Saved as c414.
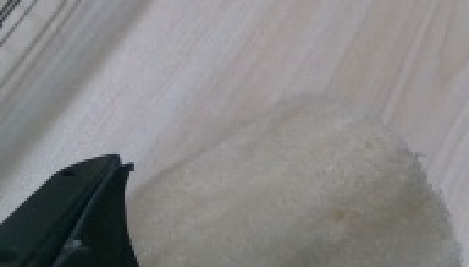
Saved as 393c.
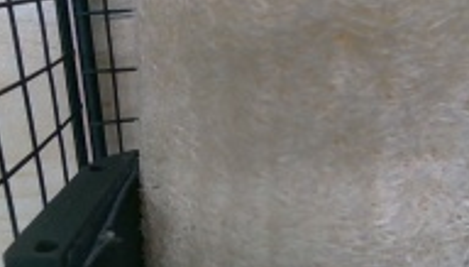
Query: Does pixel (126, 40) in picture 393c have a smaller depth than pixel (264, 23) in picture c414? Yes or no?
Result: Yes
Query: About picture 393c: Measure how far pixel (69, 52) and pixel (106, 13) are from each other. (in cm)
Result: 1.2
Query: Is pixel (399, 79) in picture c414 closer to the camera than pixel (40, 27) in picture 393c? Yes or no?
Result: No
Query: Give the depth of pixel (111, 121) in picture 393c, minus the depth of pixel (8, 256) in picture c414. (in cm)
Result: 6.3
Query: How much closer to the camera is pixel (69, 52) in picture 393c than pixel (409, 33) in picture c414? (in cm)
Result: 7.0
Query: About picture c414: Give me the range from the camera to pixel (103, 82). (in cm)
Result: 17.1
